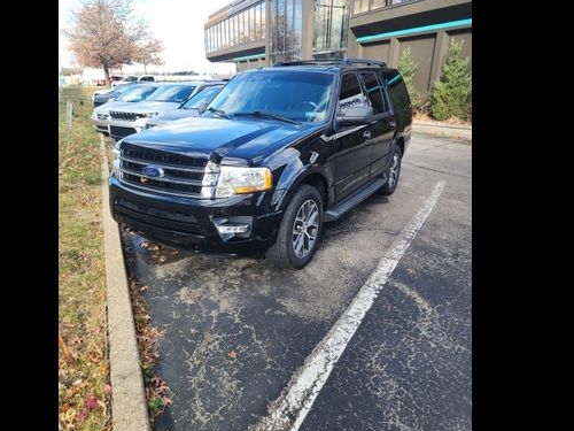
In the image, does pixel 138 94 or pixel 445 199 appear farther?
pixel 138 94

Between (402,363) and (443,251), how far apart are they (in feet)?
7.11

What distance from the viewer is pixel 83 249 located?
13.4ft

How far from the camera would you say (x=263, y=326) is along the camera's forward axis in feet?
10.0

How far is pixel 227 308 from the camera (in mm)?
3269

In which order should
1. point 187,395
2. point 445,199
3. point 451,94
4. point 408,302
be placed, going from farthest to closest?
point 451,94 > point 445,199 > point 408,302 > point 187,395

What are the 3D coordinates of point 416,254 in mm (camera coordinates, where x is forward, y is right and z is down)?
(4432, 1409, 427)

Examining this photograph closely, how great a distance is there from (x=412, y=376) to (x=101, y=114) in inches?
442

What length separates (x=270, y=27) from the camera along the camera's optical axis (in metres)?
27.9

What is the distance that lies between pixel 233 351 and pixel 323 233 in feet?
7.92

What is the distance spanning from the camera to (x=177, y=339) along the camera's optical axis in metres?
2.87

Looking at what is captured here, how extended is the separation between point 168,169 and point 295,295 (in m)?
1.55

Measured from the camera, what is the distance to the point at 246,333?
9.73ft

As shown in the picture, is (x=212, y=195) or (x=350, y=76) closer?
(x=212, y=195)

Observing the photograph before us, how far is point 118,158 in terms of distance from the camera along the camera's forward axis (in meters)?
3.78

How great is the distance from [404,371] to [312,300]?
3.30 ft

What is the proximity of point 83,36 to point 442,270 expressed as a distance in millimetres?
38722

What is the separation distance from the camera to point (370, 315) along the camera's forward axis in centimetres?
325

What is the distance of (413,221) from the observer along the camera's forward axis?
550cm

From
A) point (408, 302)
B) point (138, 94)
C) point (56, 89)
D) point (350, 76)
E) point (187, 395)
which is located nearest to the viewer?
point (56, 89)

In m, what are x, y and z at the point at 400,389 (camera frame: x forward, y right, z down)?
(2.49, 0.69, 1.06)

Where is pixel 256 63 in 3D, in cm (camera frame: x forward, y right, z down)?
(3428, -266, -1316)

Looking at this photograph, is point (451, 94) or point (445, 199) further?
point (451, 94)
